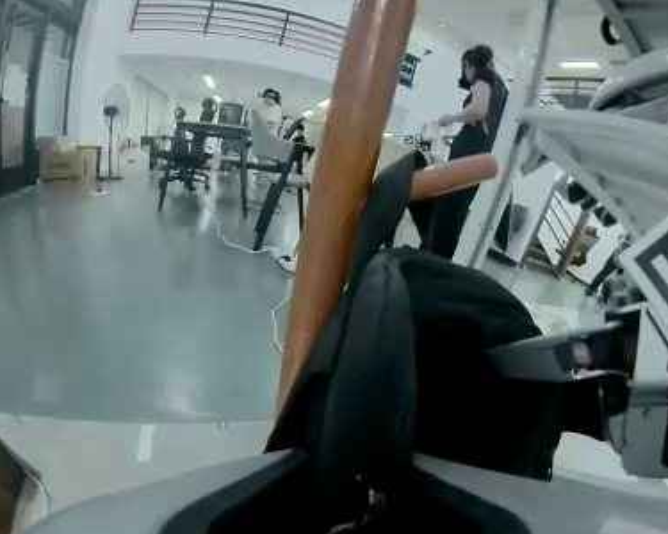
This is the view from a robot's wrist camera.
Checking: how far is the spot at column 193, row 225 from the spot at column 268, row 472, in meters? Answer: approx. 2.105 m
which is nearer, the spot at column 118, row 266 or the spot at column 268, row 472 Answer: the spot at column 268, row 472
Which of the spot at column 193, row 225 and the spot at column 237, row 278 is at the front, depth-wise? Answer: the spot at column 237, row 278
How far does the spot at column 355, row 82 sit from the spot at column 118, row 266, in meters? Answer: approx. 1.494 m
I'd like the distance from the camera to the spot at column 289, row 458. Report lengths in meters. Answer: approx. 0.082 m
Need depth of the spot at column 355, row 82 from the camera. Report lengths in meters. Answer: approx. 0.122 m
